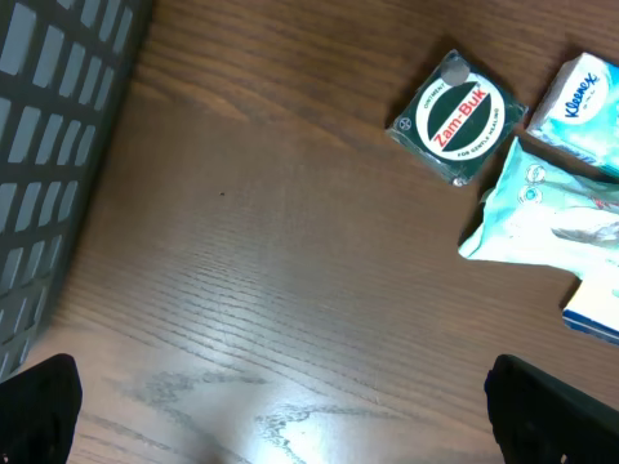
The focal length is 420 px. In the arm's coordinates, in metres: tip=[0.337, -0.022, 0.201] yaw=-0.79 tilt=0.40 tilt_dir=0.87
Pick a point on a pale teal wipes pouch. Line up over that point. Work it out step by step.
Pale teal wipes pouch: at (583, 226)
Spot straight below the gripper: (287, 261)
Gap right in the image ≈ 0.183 m
Gap up in the image ≈ 0.030 m
Image right, in the arm's axes = (cos(yaw), sin(yaw)) = (cos(-0.79), sin(-0.79)) = (0.704, -0.710)
Image up, in the arm's axes = (-sin(yaw), cos(yaw)) = (0.710, 0.704)
Move = gap right × image right + gap up × image up = 0.183 × (0.704, -0.710) + 0.030 × (0.710, 0.704) = (0.150, -0.109) m
Goal = tip + move = (0.337, -0.022) + (0.150, -0.109) = (0.487, -0.131) m
Distance to move = √(0.150² + (-0.109)²) = 0.185 m
Lined up before moving (within 0.02 m)? 0.185 ≥ 0.02, so no
